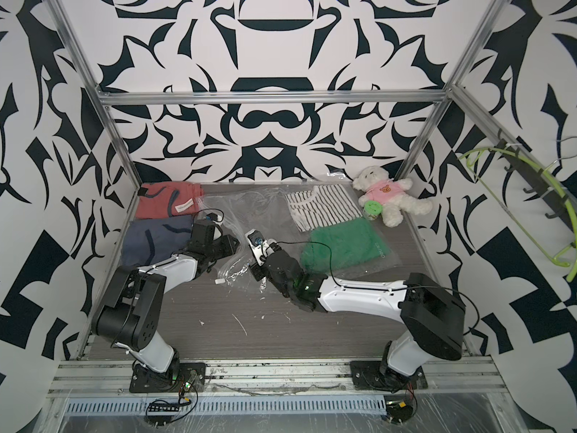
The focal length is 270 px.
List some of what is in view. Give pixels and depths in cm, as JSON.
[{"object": "red tank top", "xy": [160, 200], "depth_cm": 113.0}, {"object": "green folded garment", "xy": [356, 243], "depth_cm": 100.7}, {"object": "white slotted cable duct", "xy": [337, 404], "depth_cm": 71.9}, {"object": "black white striped shirt", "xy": [321, 206], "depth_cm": 112.8}, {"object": "aluminium frame crossbar", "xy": [433, 95], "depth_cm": 93.6}, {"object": "white teddy bear pink shirt", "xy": [378, 186], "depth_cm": 111.7}]
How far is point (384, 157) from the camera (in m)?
1.156
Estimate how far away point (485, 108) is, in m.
0.800
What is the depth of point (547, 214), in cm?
58.0
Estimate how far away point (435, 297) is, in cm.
47.1
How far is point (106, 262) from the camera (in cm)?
103.5
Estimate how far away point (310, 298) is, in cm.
60.4
